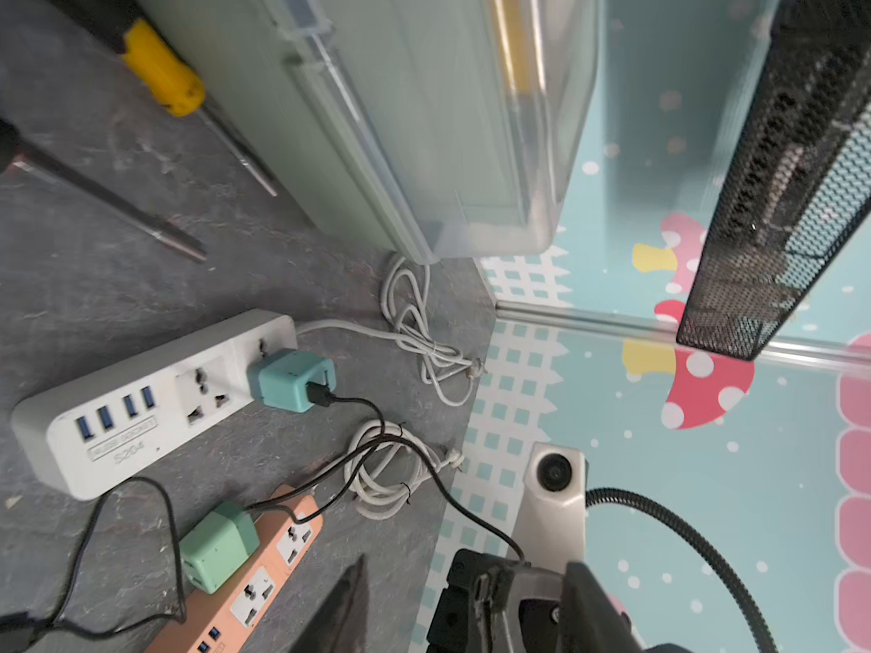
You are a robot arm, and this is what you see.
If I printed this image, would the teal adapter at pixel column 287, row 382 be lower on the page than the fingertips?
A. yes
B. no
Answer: B
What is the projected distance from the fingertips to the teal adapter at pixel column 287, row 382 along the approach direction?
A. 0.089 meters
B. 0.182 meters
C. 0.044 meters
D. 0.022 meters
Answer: B
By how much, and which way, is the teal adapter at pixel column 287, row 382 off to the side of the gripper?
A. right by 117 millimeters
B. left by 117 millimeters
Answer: B
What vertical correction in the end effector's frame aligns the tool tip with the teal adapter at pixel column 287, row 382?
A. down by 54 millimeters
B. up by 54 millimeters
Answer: A
